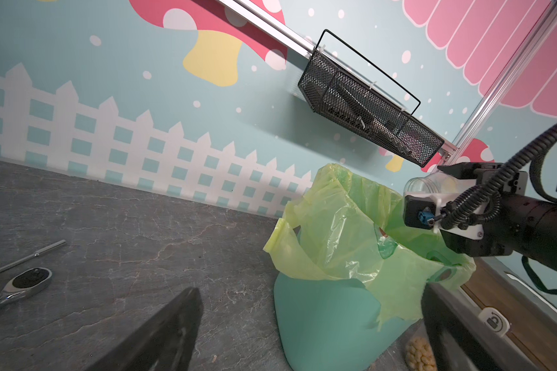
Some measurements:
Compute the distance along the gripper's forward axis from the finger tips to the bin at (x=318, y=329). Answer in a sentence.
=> Only counting the approach direction, the bin at (x=318, y=329) is forward of the fingertip plane by 11.4 cm.
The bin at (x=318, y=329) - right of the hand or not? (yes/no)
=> Yes.
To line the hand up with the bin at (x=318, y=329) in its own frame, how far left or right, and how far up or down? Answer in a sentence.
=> The in-plane displacement from the gripper axis to the bin at (x=318, y=329) amounts to 1.2 cm to the right and 21.8 cm down.
